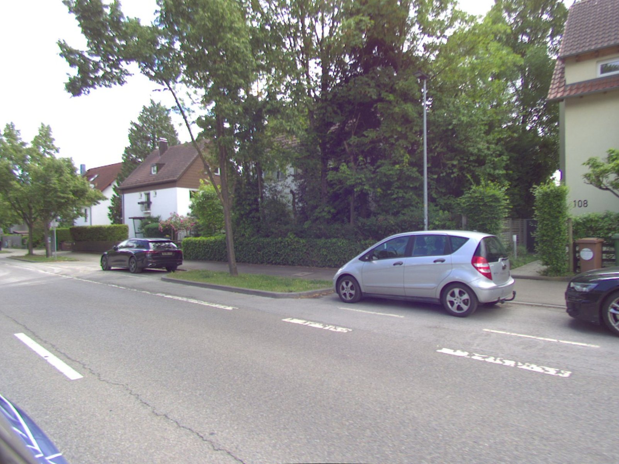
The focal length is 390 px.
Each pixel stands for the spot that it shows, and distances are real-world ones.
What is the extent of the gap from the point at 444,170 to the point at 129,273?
43.2 ft

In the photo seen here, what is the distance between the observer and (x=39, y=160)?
31.7m

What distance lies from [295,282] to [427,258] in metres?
5.05

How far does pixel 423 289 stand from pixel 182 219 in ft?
106

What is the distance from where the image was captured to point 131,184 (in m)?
40.7

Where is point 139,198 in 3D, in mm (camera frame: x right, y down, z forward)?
(-17202, -3295, 40129)

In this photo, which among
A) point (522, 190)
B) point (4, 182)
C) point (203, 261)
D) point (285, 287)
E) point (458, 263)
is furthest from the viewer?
point (4, 182)

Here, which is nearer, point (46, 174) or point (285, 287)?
point (285, 287)

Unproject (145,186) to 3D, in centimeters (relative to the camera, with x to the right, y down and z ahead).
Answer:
(-1622, -434, 3919)

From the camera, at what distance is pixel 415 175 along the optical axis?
13.9 metres

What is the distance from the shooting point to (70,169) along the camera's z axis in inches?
1132

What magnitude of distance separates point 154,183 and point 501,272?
36.1 m

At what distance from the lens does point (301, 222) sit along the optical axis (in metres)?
16.9

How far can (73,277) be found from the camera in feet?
49.5

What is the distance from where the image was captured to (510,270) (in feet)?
24.0

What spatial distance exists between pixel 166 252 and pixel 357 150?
8969 mm

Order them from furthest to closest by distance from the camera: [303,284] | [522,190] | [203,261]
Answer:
[203,261] → [522,190] → [303,284]

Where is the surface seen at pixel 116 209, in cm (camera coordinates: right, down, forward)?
(-2299, -260, 4741)

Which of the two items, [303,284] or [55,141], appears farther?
[55,141]

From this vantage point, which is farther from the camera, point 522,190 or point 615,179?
point 522,190

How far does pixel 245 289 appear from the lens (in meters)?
10.2

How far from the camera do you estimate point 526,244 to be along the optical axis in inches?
399

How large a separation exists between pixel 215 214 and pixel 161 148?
2077 centimetres
